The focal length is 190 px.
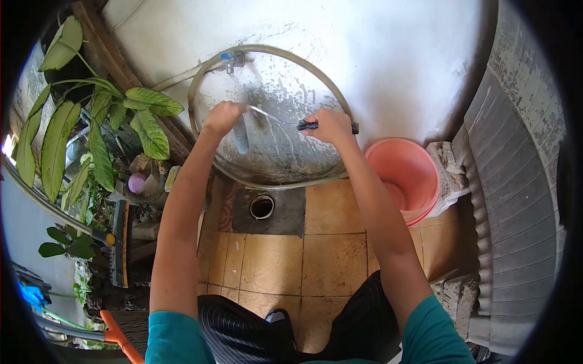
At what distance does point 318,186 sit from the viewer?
82.2cm

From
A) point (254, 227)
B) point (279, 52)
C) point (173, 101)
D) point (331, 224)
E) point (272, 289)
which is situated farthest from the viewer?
point (254, 227)

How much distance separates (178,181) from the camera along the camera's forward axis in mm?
270

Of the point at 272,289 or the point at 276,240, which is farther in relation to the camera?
the point at 276,240

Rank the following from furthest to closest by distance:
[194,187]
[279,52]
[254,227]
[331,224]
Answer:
[254,227] → [331,224] → [279,52] → [194,187]

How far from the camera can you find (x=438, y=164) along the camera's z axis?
18.69 inches

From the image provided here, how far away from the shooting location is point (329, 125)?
1.169 feet

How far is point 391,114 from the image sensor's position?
492mm

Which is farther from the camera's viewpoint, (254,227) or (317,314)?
(254,227)

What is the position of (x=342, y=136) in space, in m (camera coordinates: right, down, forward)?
(0.107, -0.089, 0.339)

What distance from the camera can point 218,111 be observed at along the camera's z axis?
0.368 metres

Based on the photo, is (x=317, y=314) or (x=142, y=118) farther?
(x=317, y=314)

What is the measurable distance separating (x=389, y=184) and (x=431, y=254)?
374 millimetres

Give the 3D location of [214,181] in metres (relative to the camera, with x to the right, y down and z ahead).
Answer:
(-0.342, -0.007, 0.844)

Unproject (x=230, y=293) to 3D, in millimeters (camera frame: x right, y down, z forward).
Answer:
(-235, 457, 655)

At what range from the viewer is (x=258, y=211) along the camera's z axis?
874mm

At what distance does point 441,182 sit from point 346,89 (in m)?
0.443

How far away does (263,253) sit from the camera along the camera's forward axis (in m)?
0.729

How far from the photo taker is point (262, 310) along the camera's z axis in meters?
0.598

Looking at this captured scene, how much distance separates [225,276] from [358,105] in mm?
814

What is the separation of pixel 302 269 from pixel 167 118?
74.6 cm

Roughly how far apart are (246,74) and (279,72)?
89 millimetres

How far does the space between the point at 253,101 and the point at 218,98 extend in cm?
11.4
